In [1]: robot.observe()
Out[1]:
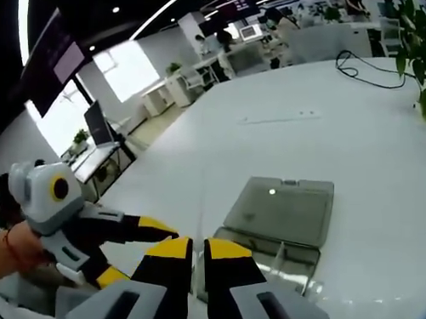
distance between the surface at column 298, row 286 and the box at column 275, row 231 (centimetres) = 9.4
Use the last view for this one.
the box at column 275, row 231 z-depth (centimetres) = 24.0
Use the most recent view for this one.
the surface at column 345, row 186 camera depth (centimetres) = 25.3
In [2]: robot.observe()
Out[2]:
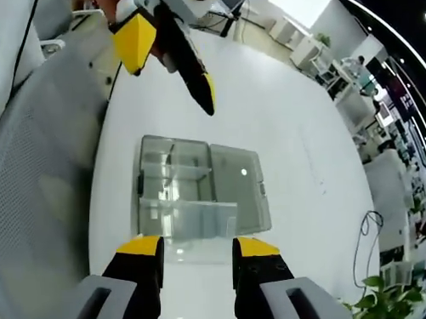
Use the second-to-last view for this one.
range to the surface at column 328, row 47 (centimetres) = 71.8
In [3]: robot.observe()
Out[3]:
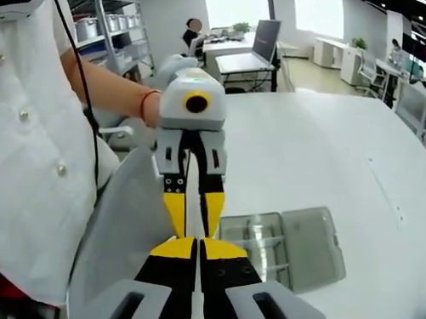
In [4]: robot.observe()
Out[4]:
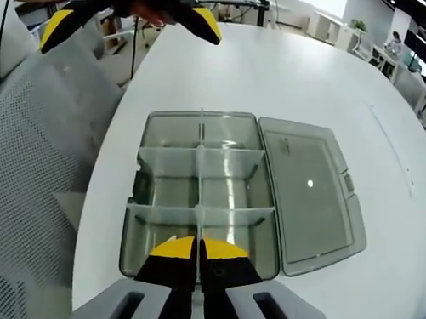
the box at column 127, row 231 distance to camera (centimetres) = 11.5
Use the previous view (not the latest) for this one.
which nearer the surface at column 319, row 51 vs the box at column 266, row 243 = box at column 266, row 243
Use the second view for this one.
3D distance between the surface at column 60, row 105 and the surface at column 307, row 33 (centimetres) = 531.3
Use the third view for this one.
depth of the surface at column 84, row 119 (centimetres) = 21.8
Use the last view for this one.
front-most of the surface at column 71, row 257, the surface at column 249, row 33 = surface at column 71, row 257
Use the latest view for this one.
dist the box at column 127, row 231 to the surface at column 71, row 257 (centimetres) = 11.6
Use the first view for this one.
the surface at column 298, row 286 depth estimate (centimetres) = 17.7
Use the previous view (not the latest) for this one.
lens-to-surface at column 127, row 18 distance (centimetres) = 181.0
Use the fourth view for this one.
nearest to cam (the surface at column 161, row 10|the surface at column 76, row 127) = surface at column 161, row 10
